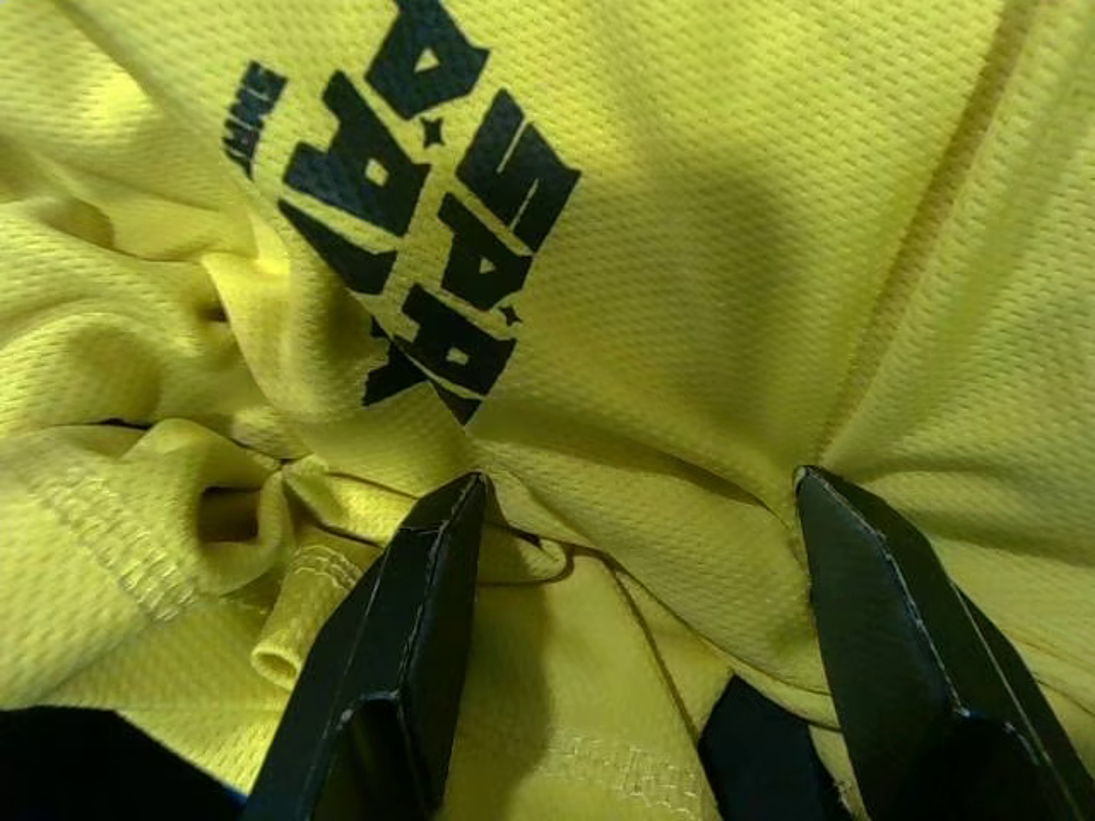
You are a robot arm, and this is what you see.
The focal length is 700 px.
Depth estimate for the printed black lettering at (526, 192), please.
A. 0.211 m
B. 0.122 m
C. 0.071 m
C
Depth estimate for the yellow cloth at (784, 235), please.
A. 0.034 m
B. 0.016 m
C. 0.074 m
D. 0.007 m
C
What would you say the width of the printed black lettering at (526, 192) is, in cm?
1.1 cm
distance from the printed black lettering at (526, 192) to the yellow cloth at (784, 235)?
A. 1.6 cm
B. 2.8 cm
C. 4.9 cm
B
